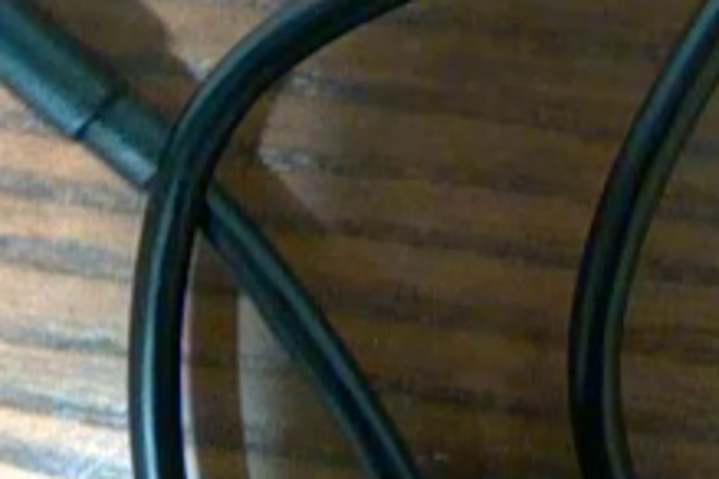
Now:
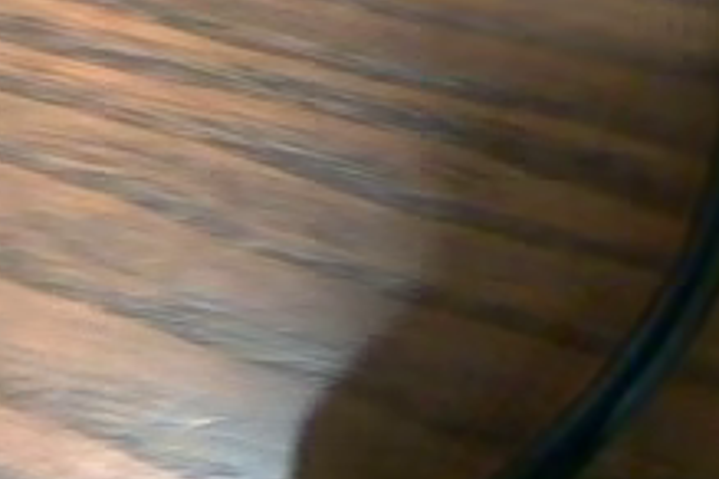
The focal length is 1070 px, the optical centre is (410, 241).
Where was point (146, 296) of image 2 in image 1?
out of view
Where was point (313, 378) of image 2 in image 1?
out of view
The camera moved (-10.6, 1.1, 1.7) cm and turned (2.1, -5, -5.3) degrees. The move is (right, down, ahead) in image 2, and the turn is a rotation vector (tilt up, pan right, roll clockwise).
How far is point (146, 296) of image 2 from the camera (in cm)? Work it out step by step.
Match in image 1: out of view, so can't triangulate
Depth ≈ 10.8 cm
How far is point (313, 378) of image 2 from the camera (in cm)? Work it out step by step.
Match in image 1: out of view, so can't triangulate
Depth ≈ 10.5 cm
